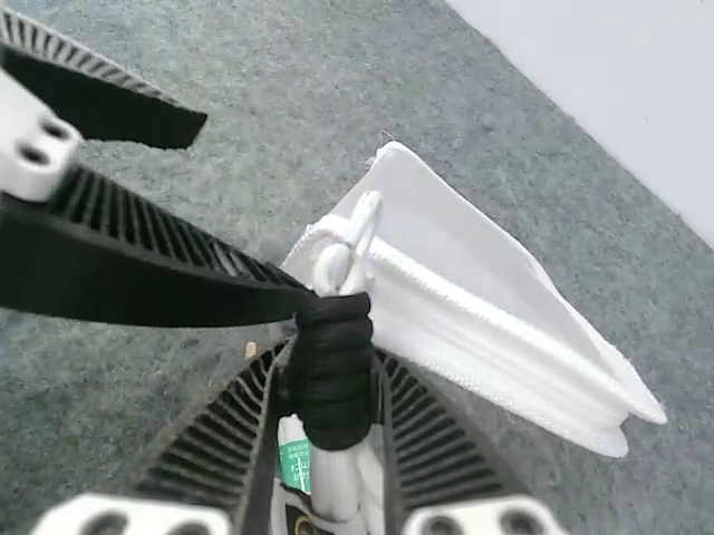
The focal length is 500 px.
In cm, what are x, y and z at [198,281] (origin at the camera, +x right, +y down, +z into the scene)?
(-3.5, 0.3, 10.6)

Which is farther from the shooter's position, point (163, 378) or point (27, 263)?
point (163, 378)

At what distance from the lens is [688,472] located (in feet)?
0.942

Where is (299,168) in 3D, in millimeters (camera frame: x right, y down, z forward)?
(-45, -66, 336)

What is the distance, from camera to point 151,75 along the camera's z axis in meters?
0.345

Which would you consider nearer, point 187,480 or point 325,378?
point 187,480

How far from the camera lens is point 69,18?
35.3 centimetres

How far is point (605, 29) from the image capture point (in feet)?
1.329

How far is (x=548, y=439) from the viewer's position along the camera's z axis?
0.903 ft

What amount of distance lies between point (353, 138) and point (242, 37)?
0.412 feet

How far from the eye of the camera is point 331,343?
0.121m

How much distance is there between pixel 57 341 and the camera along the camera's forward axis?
241 millimetres

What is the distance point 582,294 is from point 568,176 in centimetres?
11.7

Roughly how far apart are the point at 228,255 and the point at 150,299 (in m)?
0.024

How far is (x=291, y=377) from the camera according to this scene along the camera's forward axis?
119mm

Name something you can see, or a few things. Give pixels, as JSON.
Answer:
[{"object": "pouch", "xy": [491, 300]}]

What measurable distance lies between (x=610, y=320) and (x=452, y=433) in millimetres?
281

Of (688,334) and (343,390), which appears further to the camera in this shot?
(688,334)
